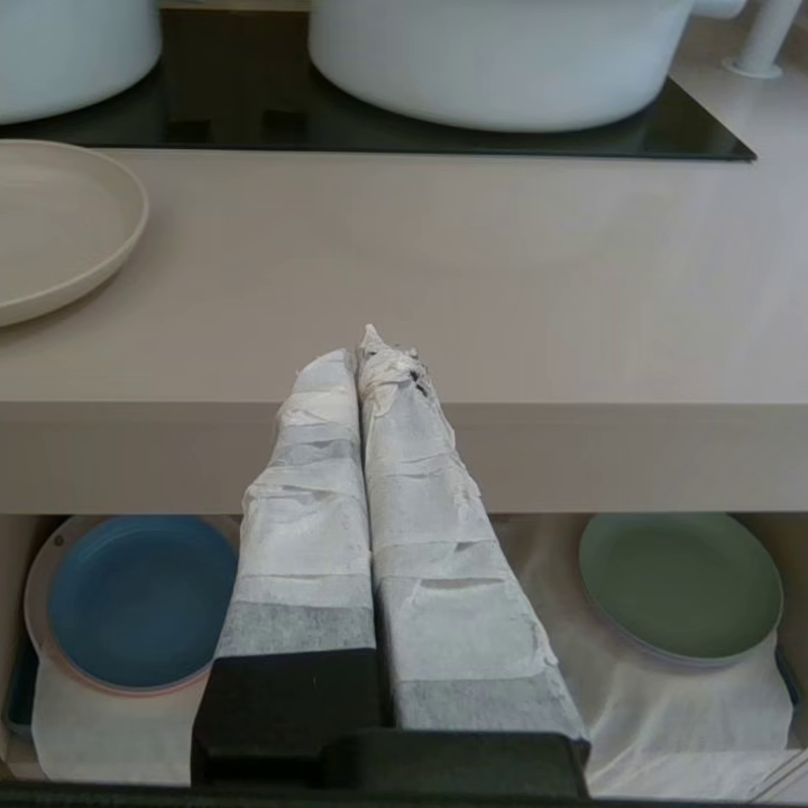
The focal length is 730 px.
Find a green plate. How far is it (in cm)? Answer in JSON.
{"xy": [680, 574], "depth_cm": 73.1}
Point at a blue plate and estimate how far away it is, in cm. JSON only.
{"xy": [141, 590], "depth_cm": 71.7}
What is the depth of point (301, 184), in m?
0.486
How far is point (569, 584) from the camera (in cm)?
73.0
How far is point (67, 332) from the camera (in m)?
0.367
